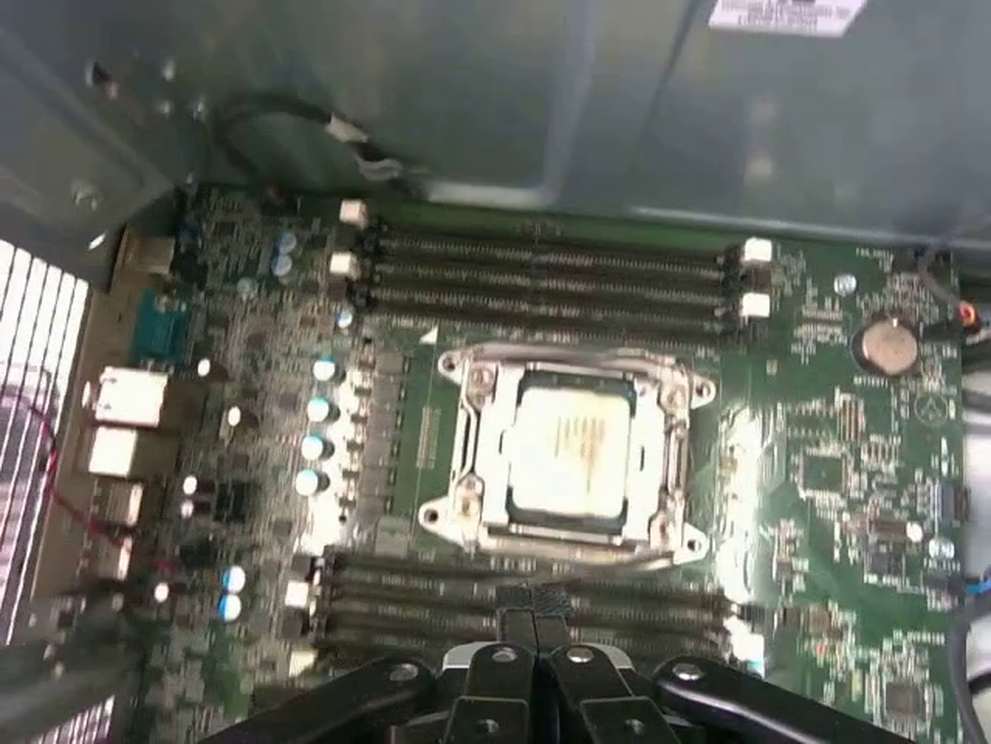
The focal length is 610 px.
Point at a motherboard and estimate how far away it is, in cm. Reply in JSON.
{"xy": [675, 437], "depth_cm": 22.2}
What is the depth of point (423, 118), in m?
0.195
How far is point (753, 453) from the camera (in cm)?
22.6
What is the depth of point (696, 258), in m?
0.236
